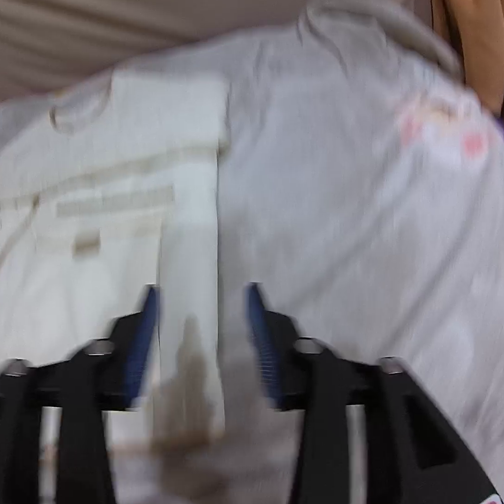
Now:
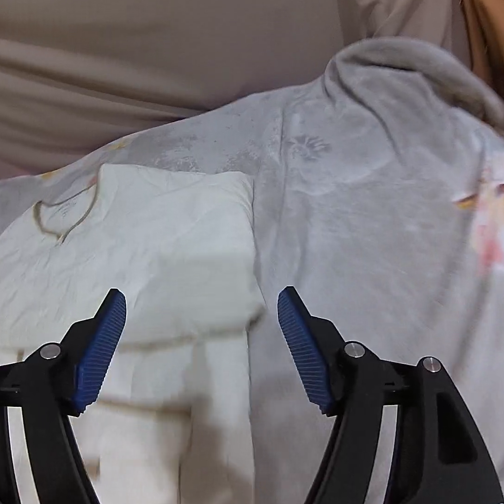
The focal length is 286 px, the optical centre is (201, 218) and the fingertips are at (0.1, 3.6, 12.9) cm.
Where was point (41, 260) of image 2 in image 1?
[57, 146]
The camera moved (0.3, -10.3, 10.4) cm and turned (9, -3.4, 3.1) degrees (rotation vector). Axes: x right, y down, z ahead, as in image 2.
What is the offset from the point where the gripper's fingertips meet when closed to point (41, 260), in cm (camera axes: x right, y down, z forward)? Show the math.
In image 1: (57, 146)
Lens distortion: too large to triangulate
Estimated depth ≈ 30.8 cm
Right of the camera ≈ -19.6 cm
Down from the camera ≈ 5.2 cm
Offset = (right, down, depth) - fingertips = (-19.6, 5.2, 30.8) - (0.1, 3.6, 12.9) = (-19.7, 1.6, 17.9) cm
Would the fingertips close on that exact spot? no
